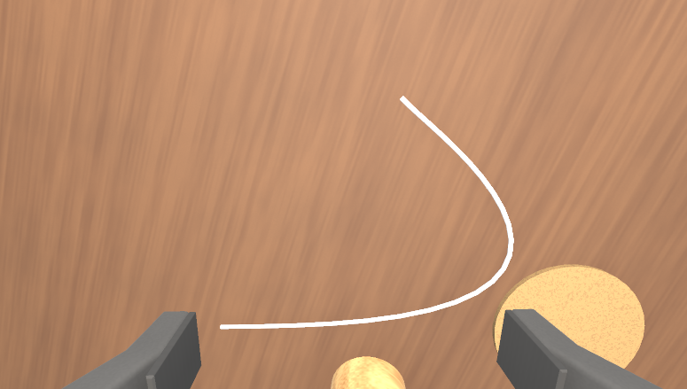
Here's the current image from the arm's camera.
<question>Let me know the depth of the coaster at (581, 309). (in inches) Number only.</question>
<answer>8.8</answer>
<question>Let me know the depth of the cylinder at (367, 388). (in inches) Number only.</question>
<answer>8.5</answer>
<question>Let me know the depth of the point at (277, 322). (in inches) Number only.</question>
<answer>9.8</answer>
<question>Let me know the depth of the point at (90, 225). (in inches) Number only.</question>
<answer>9.6</answer>
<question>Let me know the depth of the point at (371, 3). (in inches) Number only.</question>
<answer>7.9</answer>
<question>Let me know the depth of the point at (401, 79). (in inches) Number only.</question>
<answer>8.2</answer>
